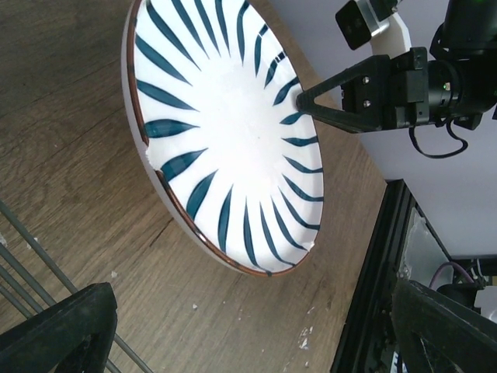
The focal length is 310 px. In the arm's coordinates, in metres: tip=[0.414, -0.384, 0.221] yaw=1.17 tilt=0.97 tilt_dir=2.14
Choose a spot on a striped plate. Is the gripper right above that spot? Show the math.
Striped plate: at (228, 149)
Spot straight below the gripper: (95, 293)
Error right in the image ≈ 0.035 m
Error up in the image ≈ 0.087 m
Image right, in the arm's axes = (cos(yaw), sin(yaw)) = (cos(1.17), sin(1.17)) = (0.390, 0.921)
Image up, in the arm's axes = (-sin(yaw), cos(yaw)) = (-0.921, 0.390)
Move = error right × image right + error up × image up = 0.035 × (0.390, 0.921) + 0.087 × (-0.921, 0.390) = (-0.066, 0.066) m
Goal = tip + move = (0.414, -0.384) + (-0.066, 0.066) = (0.348, -0.318) m
Distance to move = √((-0.066)² + 0.066²) = 0.093 m
Lined up (within 0.02 m)? 0.093 ≥ 0.02, so no
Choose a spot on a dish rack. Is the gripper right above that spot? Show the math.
Dish rack: at (5, 254)
Spot straight below the gripper: (95, 293)
Error right in the image ≈ -0.064 m
Error up in the image ≈ 0.027 m
Image right, in the arm's axes = (cos(yaw), sin(yaw)) = (cos(1.17), sin(1.17)) = (0.390, 0.921)
Image up, in the arm's axes = (-sin(yaw), cos(yaw)) = (-0.921, 0.390)
Move = error right × image right + error up × image up = -0.064 × (0.390, 0.921) + 0.027 × (-0.921, 0.390) = (-0.050, -0.048) m
Goal = tip + move = (0.414, -0.384) + (-0.050, -0.048) = (0.364, -0.432) m
Distance to move = √((-0.050)² + (-0.048)²) = 0.069 m
Lined up (within 0.02 m)? 0.069 ≥ 0.02, so no
